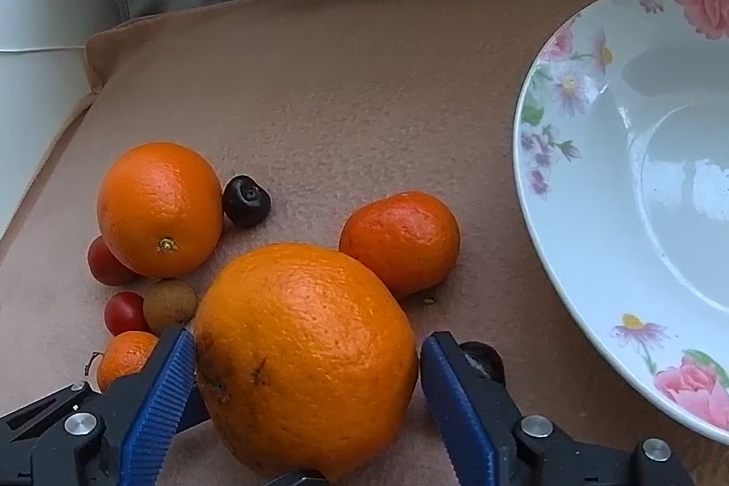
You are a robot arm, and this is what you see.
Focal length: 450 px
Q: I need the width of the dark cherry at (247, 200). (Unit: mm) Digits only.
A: 25
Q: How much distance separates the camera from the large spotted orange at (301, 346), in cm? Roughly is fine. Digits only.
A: 10
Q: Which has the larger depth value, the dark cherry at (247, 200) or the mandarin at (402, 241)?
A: dark cherry
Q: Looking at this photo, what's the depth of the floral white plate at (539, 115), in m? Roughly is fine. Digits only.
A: 0.13
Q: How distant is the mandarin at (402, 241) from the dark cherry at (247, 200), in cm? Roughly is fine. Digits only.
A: 10
